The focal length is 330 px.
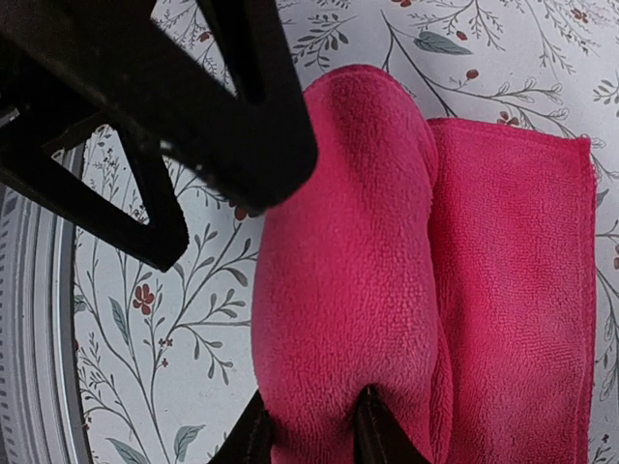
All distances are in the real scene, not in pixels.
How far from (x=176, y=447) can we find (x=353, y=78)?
177 mm

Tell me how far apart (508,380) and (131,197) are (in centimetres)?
21.0

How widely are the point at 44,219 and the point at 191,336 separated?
0.560 feet

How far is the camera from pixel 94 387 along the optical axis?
0.151 m

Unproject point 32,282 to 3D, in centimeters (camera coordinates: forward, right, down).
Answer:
(18.7, -21.3, 4.0)

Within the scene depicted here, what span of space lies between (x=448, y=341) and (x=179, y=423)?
130 mm

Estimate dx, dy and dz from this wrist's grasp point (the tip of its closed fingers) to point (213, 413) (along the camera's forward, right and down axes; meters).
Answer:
(0.039, -0.047, 0.033)

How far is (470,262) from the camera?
110 mm

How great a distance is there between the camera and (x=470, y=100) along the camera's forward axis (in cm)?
14.2

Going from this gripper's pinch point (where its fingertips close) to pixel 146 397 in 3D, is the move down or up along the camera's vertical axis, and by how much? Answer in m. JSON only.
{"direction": "down", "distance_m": 0.035}

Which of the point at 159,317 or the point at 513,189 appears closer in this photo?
the point at 513,189

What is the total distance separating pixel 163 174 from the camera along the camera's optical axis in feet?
0.348

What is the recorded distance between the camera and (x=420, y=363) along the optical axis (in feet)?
0.259

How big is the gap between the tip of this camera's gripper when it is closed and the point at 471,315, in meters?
0.061

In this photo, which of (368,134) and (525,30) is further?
(525,30)

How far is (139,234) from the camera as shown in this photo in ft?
0.310

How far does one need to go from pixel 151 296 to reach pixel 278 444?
0.114m

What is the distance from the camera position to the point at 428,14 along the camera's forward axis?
16.2cm

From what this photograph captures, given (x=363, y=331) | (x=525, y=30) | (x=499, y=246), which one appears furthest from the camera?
(x=525, y=30)

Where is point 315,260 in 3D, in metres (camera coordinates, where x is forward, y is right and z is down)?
(0.080, 0.001, 0.007)

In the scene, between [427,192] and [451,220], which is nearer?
[427,192]

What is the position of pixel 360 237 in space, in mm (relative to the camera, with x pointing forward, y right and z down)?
(79, 12, 2)

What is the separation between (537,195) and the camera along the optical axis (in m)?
0.110

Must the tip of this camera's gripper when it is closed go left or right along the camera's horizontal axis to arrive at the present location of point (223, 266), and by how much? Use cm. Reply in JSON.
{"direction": "left", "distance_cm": 4.2}

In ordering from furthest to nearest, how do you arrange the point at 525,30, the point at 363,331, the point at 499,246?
the point at 525,30, the point at 499,246, the point at 363,331

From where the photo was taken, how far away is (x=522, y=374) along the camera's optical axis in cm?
9.4

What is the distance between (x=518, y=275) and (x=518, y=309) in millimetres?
13
